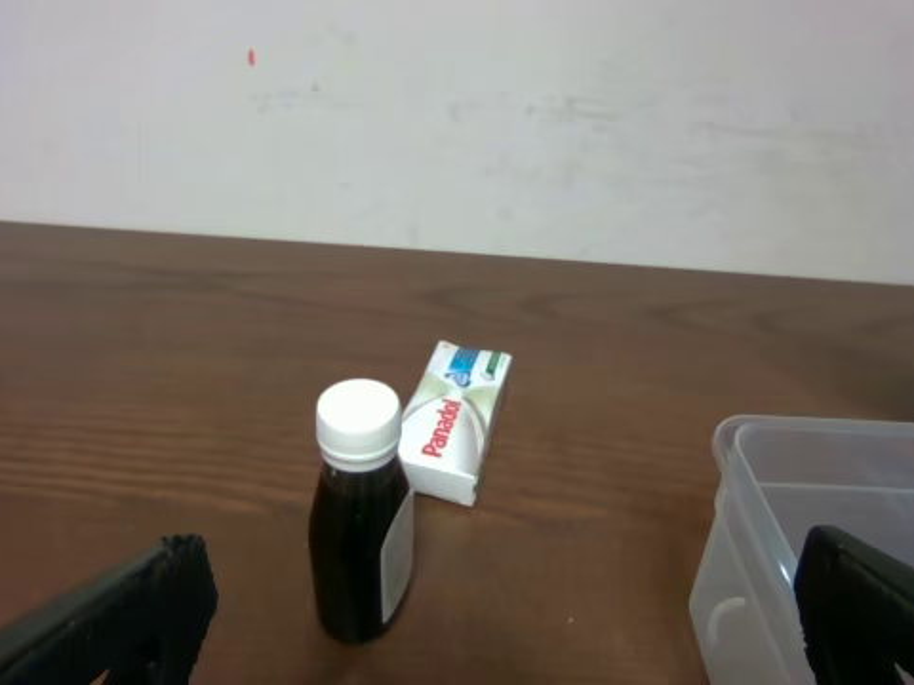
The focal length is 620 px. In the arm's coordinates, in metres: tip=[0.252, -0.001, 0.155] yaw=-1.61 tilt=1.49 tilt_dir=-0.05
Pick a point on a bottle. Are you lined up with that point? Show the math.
Bottle: at (358, 514)
Where the gripper would land if lowered vertically: below the image
Error right in the image ~ -0.038 m
Error up in the image ~ 0.096 m
Image right, in the arm's axes = (cos(yaw), sin(yaw)) = (cos(-1.61), sin(-1.61)) = (-0.039, -0.999)
Image up, in the arm's axes = (-sin(yaw), cos(yaw)) = (0.999, -0.039)
Move = error right * image right + error up * image up = -0.038 * (-0.039, -0.999) + 0.096 * (0.999, -0.039) = (0.097, 0.034) m
Target = tip + move = (0.252, -0.001) + (0.097, 0.034) = (0.349, 0.033) m
Distance to move = sqrt(0.097**2 + 0.034**2) = 0.103 m
Lined up (within 0.02 m)? 0.103 >= 0.02, so no
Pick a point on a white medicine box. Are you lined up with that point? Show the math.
White medicine box: at (459, 425)
Where the gripper would land if lowered vertically: below the image
Error right in the image ~ -0.002 m
Error up in the image ~ 0.209 m
Image right, in the arm's axes = (cos(yaw), sin(yaw)) = (cos(-1.61), sin(-1.61)) = (-0.039, -0.999)
Image up, in the arm's axes = (-sin(yaw), cos(yaw)) = (0.999, -0.039)
Move = error right * image right + error up * image up = -0.002 * (-0.039, -0.999) + 0.209 * (0.999, -0.039) = (0.209, -0.006) m
Target = tip + move = (0.252, -0.001) + (0.209, -0.006) = (0.461, -0.007) m
Distance to move = sqrt(0.209**2 + (-0.006)**2) = 0.209 m
Lined up (within 0.02 m)? 0.209 >= 0.02, so no
